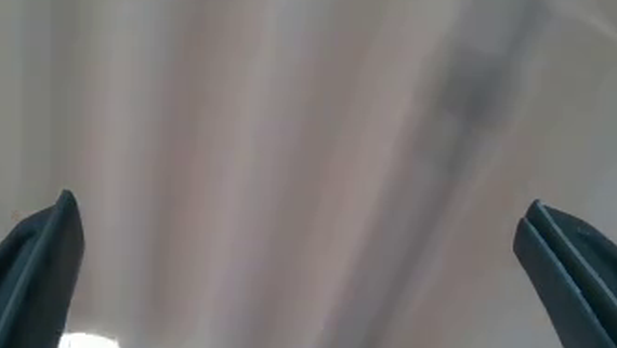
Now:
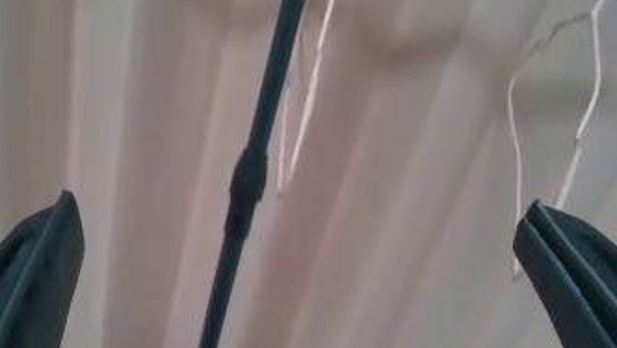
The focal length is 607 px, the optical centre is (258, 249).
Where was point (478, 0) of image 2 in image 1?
out of view
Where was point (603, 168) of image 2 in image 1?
out of view
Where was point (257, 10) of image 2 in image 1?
out of view
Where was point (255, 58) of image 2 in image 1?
out of view
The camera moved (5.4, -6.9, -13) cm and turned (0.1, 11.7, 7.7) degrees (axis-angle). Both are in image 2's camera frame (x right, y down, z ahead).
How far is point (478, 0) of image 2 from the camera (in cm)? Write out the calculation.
In image 1: out of view, so can't triangulate
Depth by eye ~ 71.1 cm
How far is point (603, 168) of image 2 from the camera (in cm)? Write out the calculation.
In image 1: out of view, so can't triangulate
Depth by eye ~ 83.4 cm
